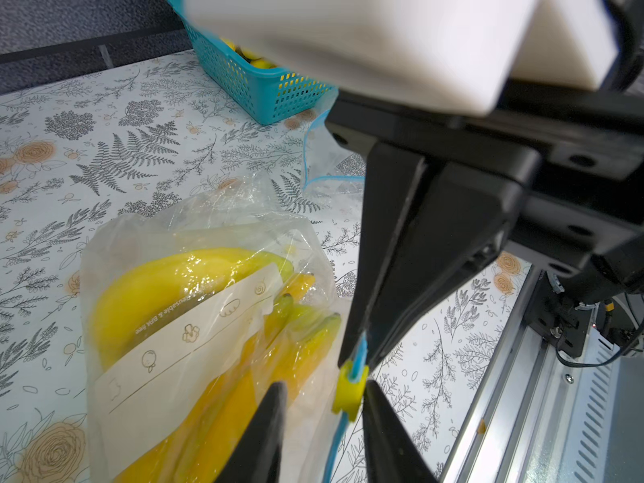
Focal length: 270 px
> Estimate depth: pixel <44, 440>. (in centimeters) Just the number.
21.3
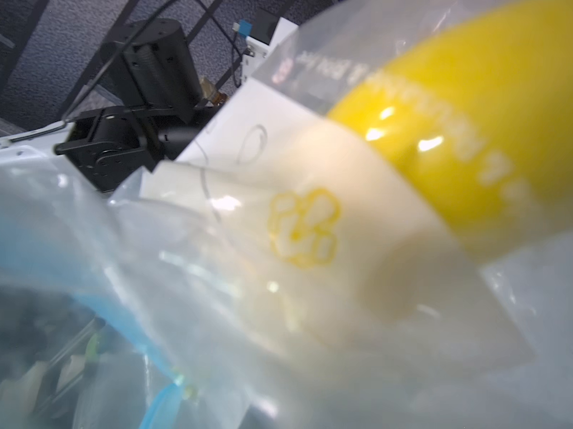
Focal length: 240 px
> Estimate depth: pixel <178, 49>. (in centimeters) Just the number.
21.0
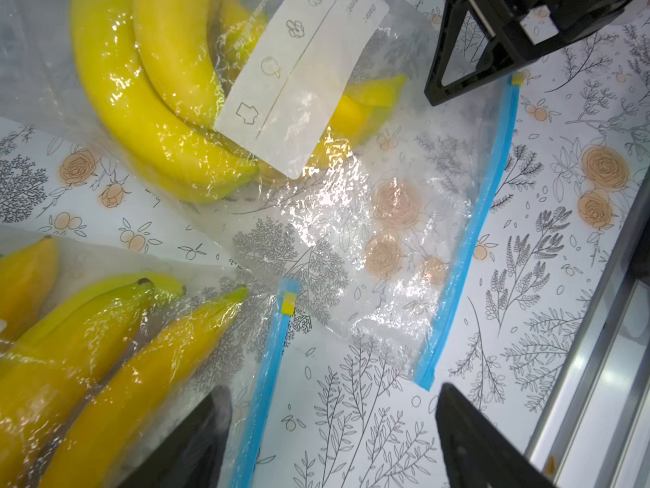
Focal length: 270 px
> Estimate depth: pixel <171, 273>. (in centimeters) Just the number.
20.0
